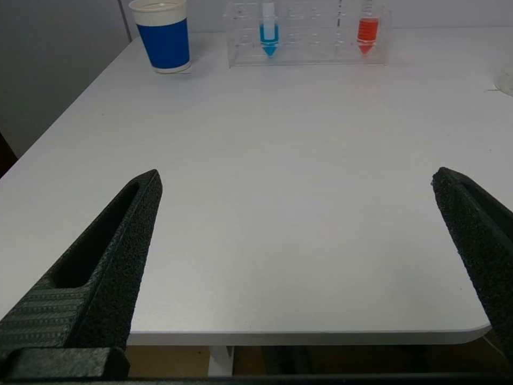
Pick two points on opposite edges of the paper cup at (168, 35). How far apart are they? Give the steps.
Actual span: about 6.4 cm
Edges: (141, 37), (187, 34)
Span in the image = sqrt((187 - 141)^2 + (37 - 34)^2) = 46 px
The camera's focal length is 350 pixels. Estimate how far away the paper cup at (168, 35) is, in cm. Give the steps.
Distance from the camera = focal length * actual span / span in the image = 350 * 6.4 / 46 = 48.7 cm
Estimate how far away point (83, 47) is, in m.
0.768
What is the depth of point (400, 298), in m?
0.231
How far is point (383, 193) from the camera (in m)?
0.308
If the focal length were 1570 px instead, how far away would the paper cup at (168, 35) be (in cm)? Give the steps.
Distance from the camera = focal length * actual span / span in the image = 1570 * 6.4 / 46 = 218.4 cm
